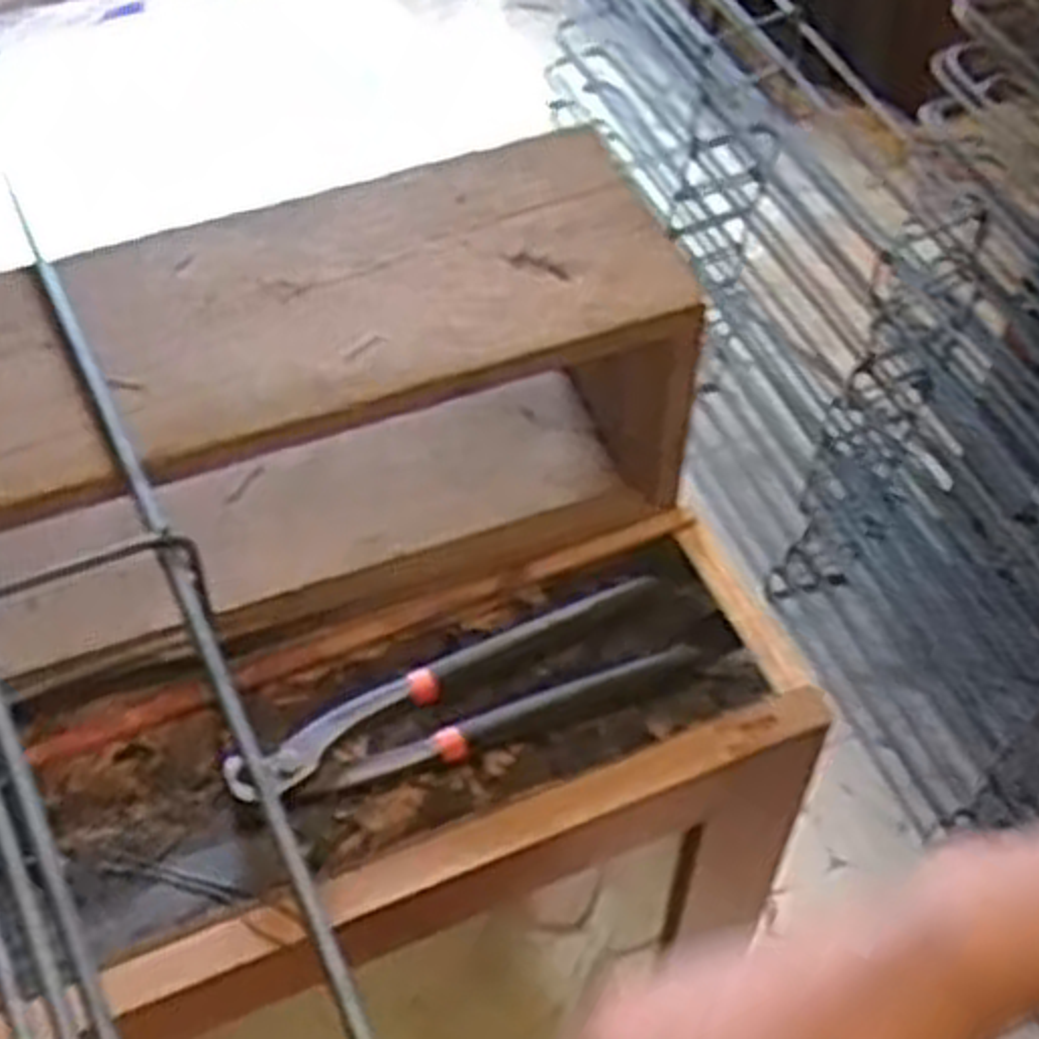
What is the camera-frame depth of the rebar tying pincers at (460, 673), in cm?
64.4
